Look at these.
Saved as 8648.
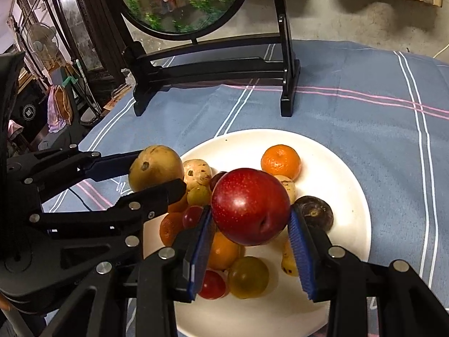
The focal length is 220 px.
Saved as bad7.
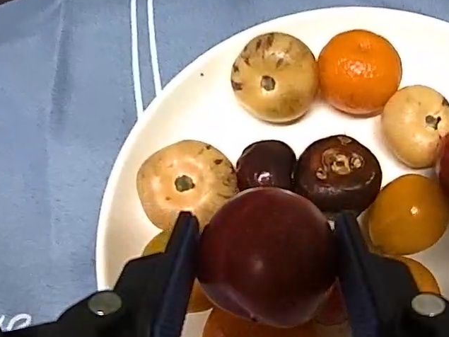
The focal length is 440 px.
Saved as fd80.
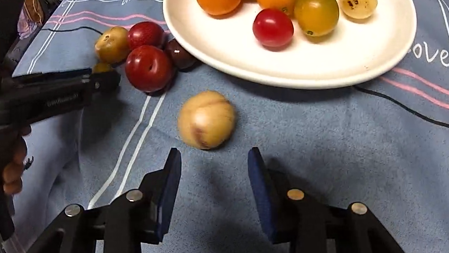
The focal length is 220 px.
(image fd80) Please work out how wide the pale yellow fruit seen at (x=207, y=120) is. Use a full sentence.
To fit around the pale yellow fruit seen at (x=207, y=120), the fingers should spread 38 millimeters.
